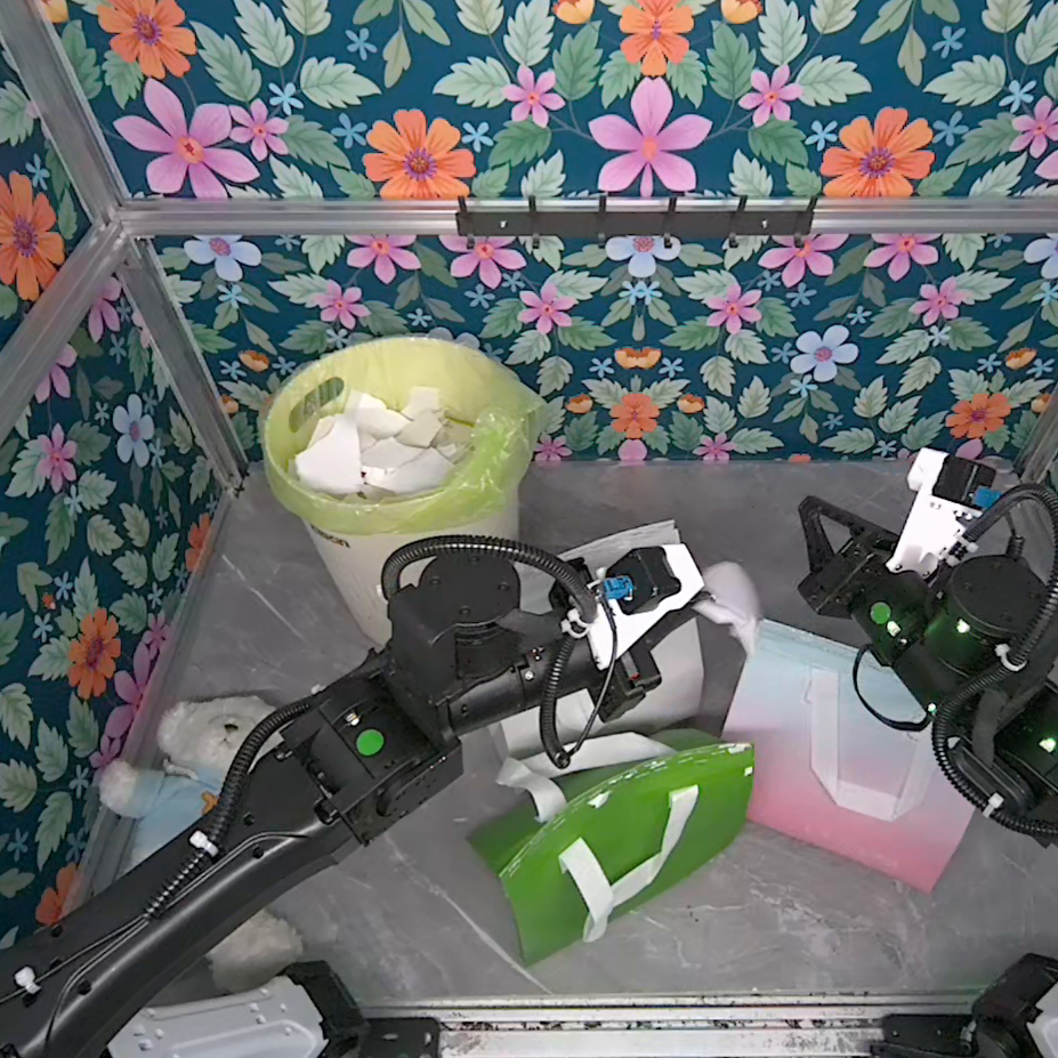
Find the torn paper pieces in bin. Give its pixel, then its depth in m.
(412, 447), 0.907 m
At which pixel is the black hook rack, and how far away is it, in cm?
(595, 225), 93.8 cm
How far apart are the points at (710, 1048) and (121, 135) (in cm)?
109.3
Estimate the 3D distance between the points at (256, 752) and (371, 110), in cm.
69.3
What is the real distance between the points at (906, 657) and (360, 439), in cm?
57.9
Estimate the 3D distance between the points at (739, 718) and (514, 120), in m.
0.655
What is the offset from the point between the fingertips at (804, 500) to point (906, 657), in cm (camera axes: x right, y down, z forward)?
4.2, 11.3, -10.9
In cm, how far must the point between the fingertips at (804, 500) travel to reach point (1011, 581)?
20.1
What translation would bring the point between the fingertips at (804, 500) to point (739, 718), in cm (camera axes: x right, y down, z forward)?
-3.2, 20.2, 11.8
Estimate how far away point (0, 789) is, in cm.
80.8
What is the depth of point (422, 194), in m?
0.941
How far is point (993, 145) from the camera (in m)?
0.907
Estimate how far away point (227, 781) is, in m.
0.449
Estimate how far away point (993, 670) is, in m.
0.487
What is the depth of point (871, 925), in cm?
83.4
